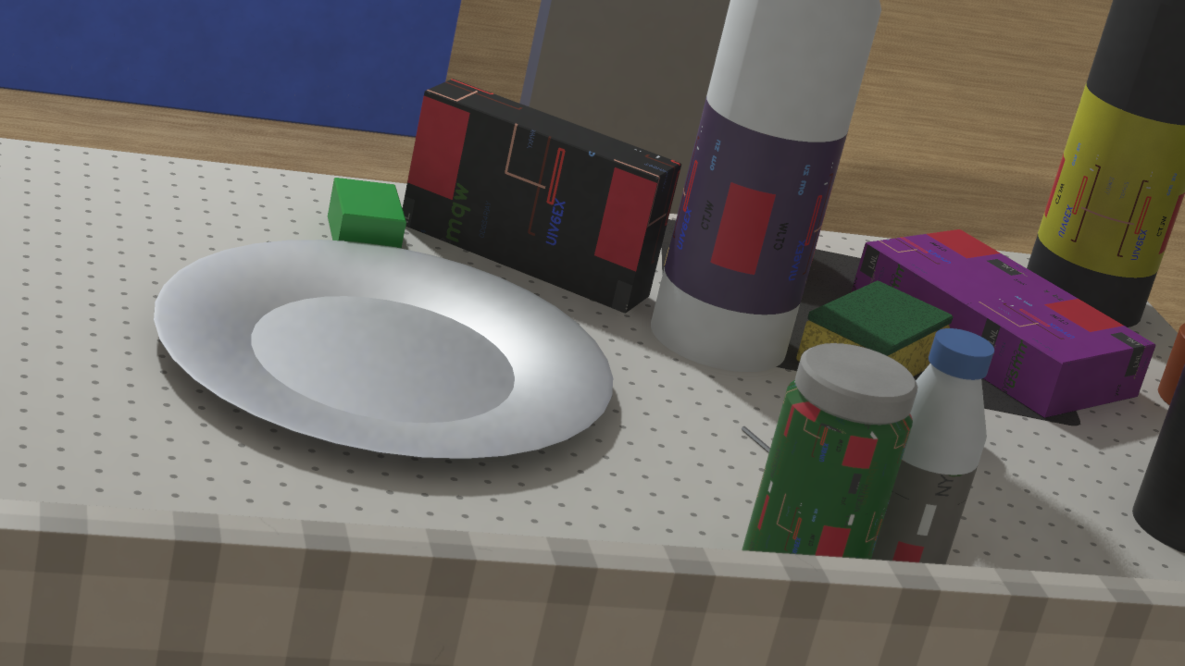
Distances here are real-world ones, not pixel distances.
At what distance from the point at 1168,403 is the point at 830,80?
0.354 meters

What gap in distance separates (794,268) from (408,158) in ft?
7.196

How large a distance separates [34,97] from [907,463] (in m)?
2.539

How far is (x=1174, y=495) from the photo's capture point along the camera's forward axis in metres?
1.300

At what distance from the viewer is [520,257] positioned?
4.791 feet

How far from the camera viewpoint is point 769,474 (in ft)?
3.581

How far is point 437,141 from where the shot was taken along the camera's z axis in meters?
1.461

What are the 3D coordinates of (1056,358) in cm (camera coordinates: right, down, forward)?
(29.1, 1.6, 141.8)

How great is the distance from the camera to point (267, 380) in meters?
1.243

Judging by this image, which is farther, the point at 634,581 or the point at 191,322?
the point at 191,322

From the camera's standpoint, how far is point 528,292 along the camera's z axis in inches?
55.20

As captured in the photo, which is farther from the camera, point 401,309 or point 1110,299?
point 1110,299

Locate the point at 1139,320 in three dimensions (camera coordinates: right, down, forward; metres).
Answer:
(0.389, -0.009, 1.610)

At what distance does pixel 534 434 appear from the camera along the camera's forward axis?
4.068ft

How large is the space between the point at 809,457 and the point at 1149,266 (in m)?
0.596

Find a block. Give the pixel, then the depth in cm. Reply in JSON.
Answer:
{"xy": [366, 213], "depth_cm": 142.3}

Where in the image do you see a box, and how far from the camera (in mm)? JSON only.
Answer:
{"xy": [539, 194], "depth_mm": 1440}

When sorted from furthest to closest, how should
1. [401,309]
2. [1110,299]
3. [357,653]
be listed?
[1110,299]
[401,309]
[357,653]

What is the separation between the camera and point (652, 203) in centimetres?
140.7
